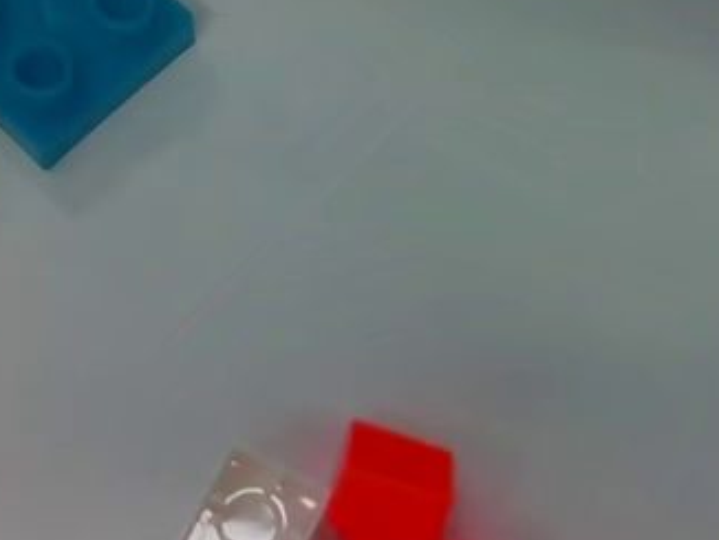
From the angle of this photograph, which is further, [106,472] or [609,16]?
[609,16]

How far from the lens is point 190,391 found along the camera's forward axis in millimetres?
194

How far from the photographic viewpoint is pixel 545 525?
0.195 m

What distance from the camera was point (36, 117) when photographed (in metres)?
0.193

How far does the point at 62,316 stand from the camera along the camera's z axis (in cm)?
19.5

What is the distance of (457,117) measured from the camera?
0.211m

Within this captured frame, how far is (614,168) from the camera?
8.35 inches

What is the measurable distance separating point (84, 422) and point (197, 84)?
54 millimetres

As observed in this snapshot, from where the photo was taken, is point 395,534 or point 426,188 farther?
point 426,188

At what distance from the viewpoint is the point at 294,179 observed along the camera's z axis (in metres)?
0.205

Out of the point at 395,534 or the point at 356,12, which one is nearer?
the point at 395,534

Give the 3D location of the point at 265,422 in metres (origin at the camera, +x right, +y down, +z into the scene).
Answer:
(-0.013, 0.022, 0.194)

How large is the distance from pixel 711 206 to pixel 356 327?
0.201 ft

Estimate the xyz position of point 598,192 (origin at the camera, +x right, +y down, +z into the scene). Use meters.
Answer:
(0.038, -0.012, 0.211)

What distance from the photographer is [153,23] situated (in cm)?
20.0

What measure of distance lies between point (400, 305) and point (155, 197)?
1.58 inches

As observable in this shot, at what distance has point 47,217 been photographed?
19.9 cm

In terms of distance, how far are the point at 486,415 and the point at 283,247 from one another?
3.9 centimetres

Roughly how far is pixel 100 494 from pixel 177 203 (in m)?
0.044

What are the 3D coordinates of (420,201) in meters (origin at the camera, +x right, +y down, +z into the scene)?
(0.009, -0.011, 0.207)
